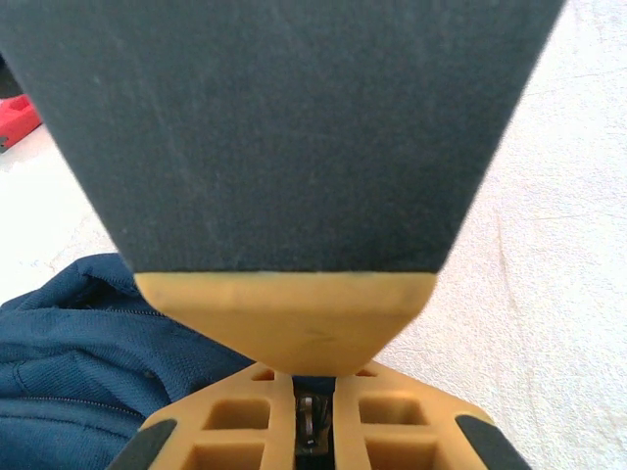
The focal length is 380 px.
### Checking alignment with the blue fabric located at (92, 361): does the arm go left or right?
left

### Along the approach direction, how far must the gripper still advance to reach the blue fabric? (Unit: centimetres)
~1.9 cm

